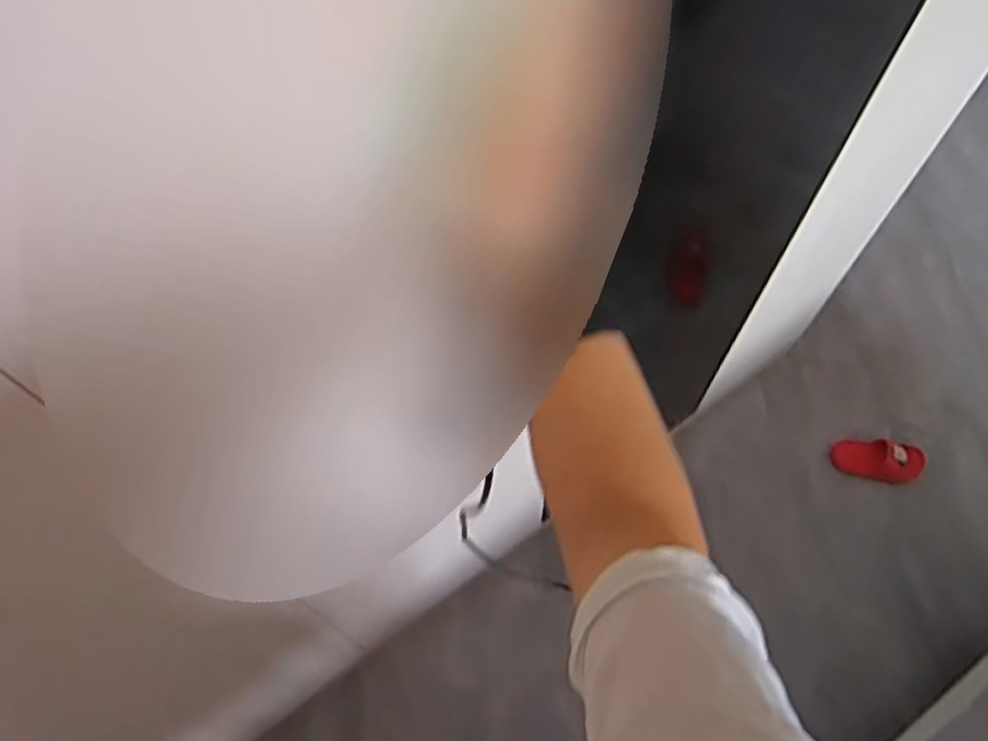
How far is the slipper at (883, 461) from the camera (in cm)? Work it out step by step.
Edge pixels: (829, 448), (924, 469)
Physical size across the line of sight ≈ 19.1 cm
Size in the image = √((924 − 829)² + (469 − 448)²) = 97 px
Focal length ≈ 800 px
Distance from the camera = focal length × physical size / size in the image = 800 × 19.1 / 97 = 157.5 cm
